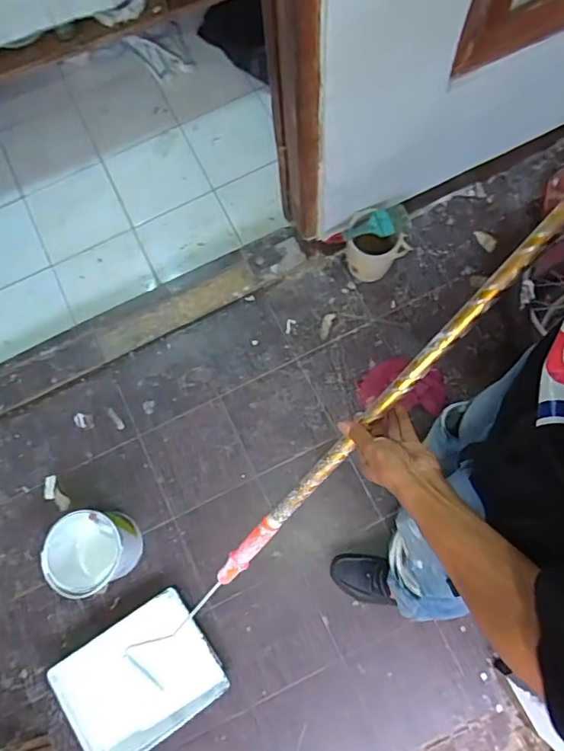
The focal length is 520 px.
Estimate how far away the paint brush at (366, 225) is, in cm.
137.7
